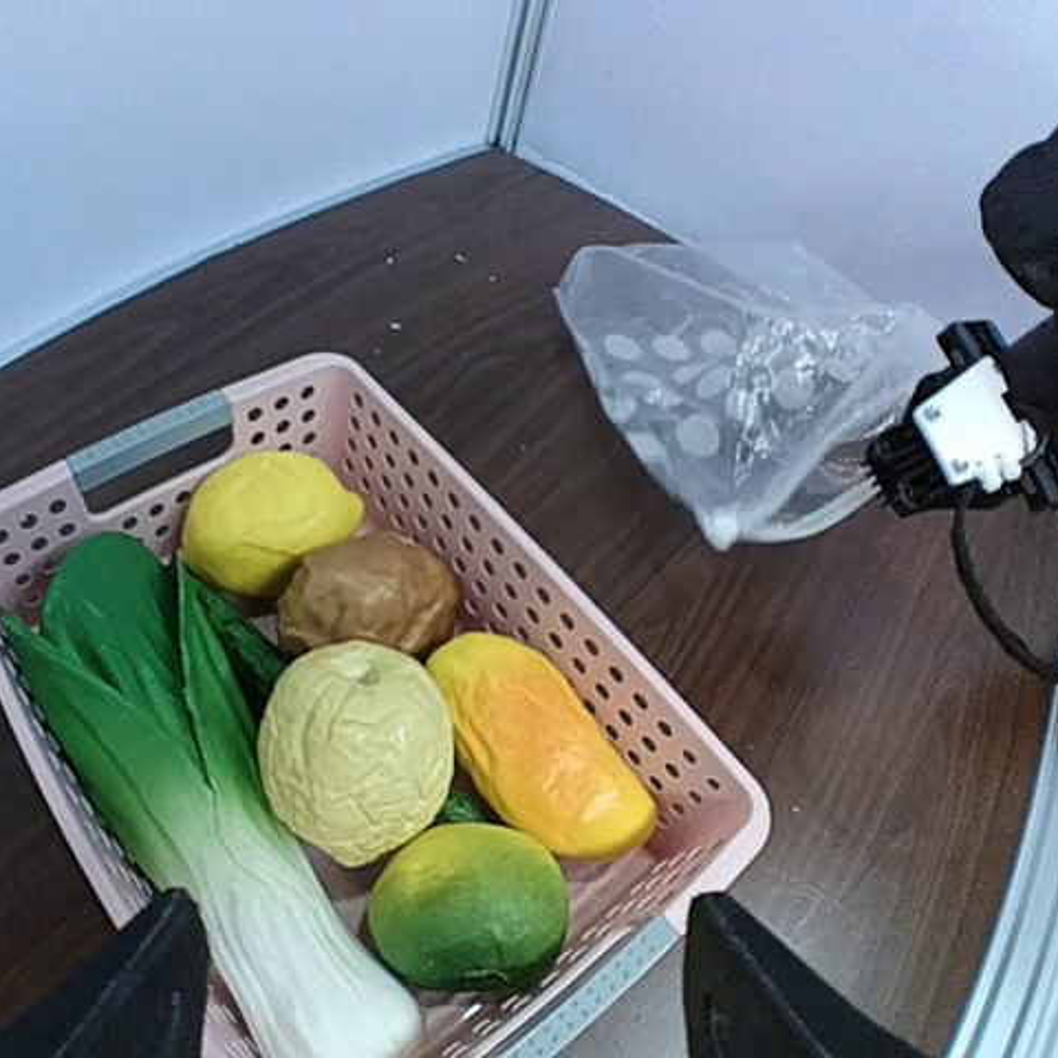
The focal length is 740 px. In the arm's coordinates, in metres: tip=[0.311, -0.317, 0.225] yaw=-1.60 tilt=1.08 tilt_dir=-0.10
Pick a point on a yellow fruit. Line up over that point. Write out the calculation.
Yellow fruit: at (534, 750)
Going straight down, the gripper lands at: (382, 996)
Error right in the image ≈ 0.056 m
Error up in the image ≈ 0.096 m
Image right, in the arm's axes = (cos(yaw), sin(yaw)) = (cos(-1.60), sin(-1.60)) = (-0.029, -1.000)
Image up, in the arm's axes = (-sin(yaw), cos(yaw)) = (1.000, -0.029)
Move = error right * image right + error up * image up = 0.056 * (-0.029, -1.000) + 0.096 * (1.000, -0.029) = (0.094, -0.059) m
Goal = tip + move = (0.311, -0.317) + (0.094, -0.059) = (0.405, -0.376) m
Length of the move = sqrt(0.094^2 + (-0.059)^2) = 0.111 m
Lined up before the move (within 0.02 m)? 0.111 >= 0.02, so no
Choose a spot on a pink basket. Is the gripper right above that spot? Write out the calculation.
Pink basket: at (318, 406)
Going straight down, the gripper lands at: (382, 996)
Error right in the image ≈ -0.045 m
Error up in the image ≈ 0.264 m
Image right, in the arm's axes = (cos(yaw), sin(yaw)) = (cos(-1.60), sin(-1.60)) = (-0.029, -1.000)
Image up, in the arm's axes = (-sin(yaw), cos(yaw)) = (1.000, -0.029)
Move = error right * image right + error up * image up = -0.045 * (-0.029, -1.000) + 0.264 * (1.000, -0.029) = (0.265, 0.037) m
Goal = tip + move = (0.311, -0.317) + (0.265, 0.037) = (0.576, -0.280) m
Length of the move = sqrt(0.265^2 + 0.037^2) = 0.268 m
Lined up (within 0.02 m)? 0.268 >= 0.02, so no
